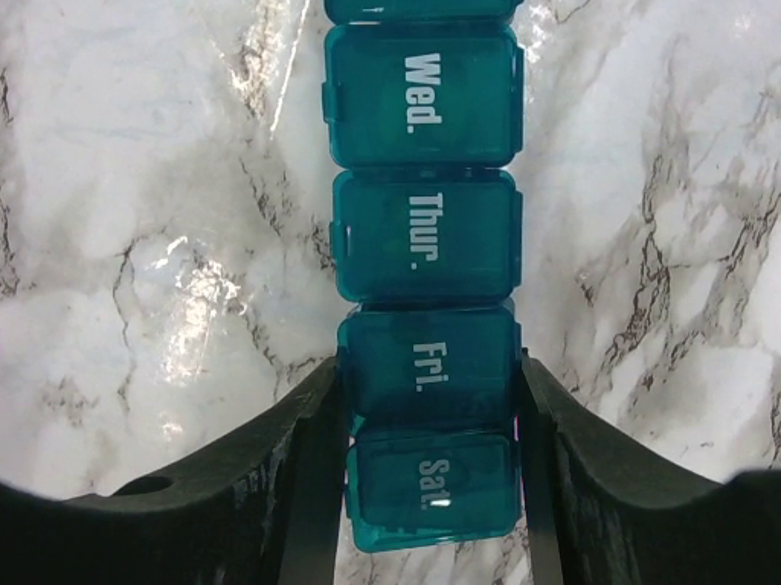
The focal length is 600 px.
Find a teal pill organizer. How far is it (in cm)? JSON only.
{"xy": [421, 95], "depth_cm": 12.1}
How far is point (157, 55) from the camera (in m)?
0.17
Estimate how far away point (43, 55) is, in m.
0.17
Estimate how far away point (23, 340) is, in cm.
18.4
